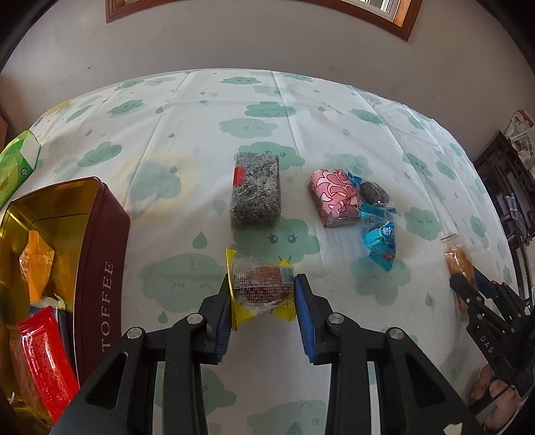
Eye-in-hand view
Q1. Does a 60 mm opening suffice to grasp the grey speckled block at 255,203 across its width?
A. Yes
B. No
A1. A.

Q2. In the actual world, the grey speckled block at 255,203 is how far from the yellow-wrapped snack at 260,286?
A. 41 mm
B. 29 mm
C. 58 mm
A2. C.

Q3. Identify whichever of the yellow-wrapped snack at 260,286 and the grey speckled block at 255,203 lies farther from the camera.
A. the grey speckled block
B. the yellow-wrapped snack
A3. A.

